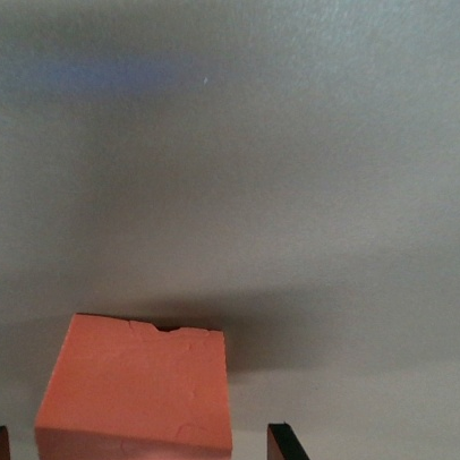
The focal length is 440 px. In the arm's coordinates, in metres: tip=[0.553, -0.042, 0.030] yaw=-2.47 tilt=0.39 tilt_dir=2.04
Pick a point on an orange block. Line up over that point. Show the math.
Orange block: at (134, 442)
Where the gripper would land: (139, 433)
Error right in the picture: about 0.002 m
Error up in the picture: about 0.018 m (measured parallel to the ground, though from here the point appears below the landing spot)
Picture right, in the arm's axes = (cos(yaw), sin(yaw)) = (cos(-2.47), sin(-2.47)) = (-0.783, -0.622)
Picture up, in the arm's axes = (-sin(yaw), cos(yaw)) = (0.622, -0.783)
Move = error right * picture right + error up * picture up = 0.002 * (-0.783, -0.622) + 0.018 * (0.622, -0.783) = (0.010, -0.015) m
New position = tip + move = (0.553, -0.042) + (0.010, -0.015) = (0.563, -0.057) m
Length of the move = sqrt(0.010^2 + (-0.015)^2) = 0.018 m
Lined up before the move (within 0.02 m)? 0.018 < 0.02, so yes
